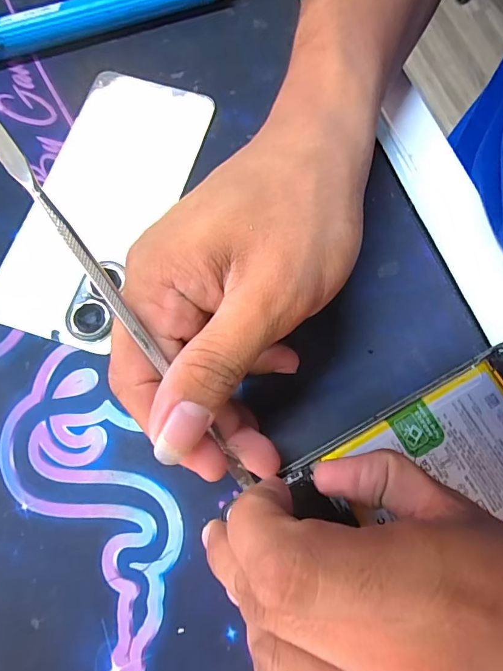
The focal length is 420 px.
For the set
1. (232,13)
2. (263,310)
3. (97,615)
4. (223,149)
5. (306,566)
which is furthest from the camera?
(232,13)

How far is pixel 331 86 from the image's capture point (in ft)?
0.513

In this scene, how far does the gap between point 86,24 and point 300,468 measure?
0.917 feet

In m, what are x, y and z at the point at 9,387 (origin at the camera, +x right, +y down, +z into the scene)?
(-0.117, 0.026, 0.201)

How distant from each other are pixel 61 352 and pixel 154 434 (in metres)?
0.094

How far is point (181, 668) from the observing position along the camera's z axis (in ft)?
0.542

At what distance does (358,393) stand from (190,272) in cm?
10.8

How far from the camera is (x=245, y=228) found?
13.4 centimetres

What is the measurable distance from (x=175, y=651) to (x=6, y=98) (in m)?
0.305

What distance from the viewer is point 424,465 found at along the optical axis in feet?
0.604

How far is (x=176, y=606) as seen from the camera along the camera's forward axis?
0.567 feet

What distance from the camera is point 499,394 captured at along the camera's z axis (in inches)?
7.65

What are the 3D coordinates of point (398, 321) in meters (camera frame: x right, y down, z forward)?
(0.074, -0.007, 0.213)

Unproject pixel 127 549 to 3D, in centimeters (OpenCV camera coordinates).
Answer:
(-5.5, 9.5, 18.0)

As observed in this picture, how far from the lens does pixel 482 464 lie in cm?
18.5

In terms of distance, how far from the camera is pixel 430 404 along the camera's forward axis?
0.632ft

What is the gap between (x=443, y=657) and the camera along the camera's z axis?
9.1cm

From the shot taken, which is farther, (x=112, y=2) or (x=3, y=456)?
(x=112, y=2)

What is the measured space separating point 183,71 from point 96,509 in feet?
0.817

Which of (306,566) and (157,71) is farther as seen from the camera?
(157,71)

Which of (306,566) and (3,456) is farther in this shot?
(3,456)

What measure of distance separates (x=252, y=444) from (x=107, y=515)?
7.6 centimetres

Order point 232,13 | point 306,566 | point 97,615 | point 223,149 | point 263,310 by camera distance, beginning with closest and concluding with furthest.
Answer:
point 306,566 < point 263,310 < point 97,615 < point 223,149 < point 232,13
